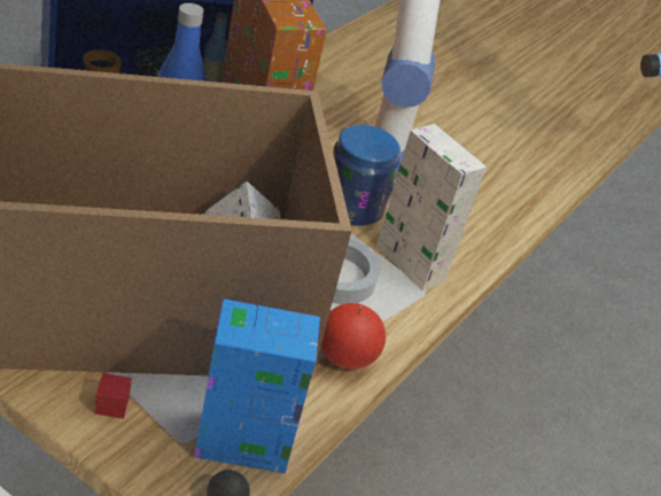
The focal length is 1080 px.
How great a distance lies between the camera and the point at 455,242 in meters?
1.35

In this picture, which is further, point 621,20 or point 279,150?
point 621,20

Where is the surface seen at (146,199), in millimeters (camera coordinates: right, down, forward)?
(-230, -61, 1337)

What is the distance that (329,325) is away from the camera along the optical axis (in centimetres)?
121.7

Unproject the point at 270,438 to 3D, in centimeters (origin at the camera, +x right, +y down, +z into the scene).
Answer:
(-6.0, 19.0, 108.1)

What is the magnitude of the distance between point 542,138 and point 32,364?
929mm

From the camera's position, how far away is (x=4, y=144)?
125.4 cm

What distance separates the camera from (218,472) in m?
1.06

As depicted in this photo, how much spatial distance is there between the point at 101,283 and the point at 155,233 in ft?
0.28

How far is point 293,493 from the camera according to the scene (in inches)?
75.91

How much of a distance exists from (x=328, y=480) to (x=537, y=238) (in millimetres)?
686

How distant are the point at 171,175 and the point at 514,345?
1.23 metres

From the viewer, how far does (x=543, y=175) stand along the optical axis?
165.0 centimetres

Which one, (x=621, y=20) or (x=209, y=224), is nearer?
(x=209, y=224)

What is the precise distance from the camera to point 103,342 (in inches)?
44.94

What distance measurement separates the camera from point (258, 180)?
134.3 cm
